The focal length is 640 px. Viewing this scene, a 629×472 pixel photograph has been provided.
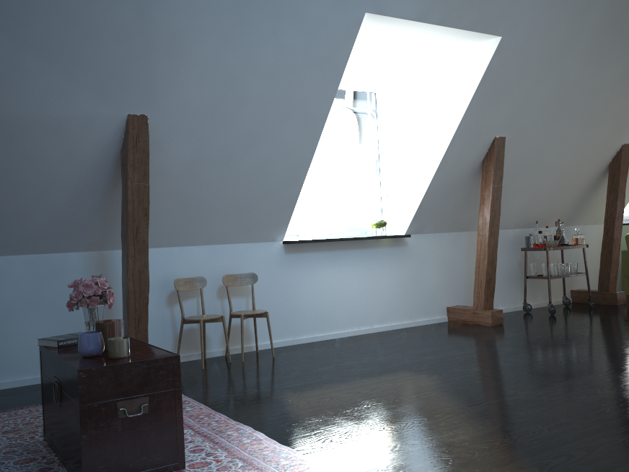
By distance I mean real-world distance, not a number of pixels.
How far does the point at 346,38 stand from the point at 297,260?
2.10 metres

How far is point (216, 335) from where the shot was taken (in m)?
5.47

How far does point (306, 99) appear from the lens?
492 cm

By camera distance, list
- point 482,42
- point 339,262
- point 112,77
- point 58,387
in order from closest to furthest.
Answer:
point 58,387 < point 112,77 < point 482,42 < point 339,262

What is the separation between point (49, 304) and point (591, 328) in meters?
4.68

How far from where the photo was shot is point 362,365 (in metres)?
4.76

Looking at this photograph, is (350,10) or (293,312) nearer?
(350,10)

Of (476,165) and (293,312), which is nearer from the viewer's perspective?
(293,312)

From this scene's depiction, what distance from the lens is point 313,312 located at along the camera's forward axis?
19.6 feet

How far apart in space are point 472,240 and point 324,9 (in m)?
3.53

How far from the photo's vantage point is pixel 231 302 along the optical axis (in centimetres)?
555

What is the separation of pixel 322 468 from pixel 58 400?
1.24 m

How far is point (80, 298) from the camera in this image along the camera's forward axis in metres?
3.12

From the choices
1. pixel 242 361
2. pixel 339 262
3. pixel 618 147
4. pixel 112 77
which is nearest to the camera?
pixel 112 77

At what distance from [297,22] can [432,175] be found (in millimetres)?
2345

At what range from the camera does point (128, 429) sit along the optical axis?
2.63 meters

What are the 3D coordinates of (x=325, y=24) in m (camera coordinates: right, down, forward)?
(0.08, -1.51, 4.57)

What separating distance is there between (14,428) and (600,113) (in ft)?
20.2

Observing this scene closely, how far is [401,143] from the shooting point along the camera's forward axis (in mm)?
6582

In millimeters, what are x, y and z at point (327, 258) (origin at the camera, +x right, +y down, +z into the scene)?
(127, 216, 6093)

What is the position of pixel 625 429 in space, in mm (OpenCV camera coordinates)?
(1440, 898, 2976)

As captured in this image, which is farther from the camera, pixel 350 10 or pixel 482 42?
pixel 482 42

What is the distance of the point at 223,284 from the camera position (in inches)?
217
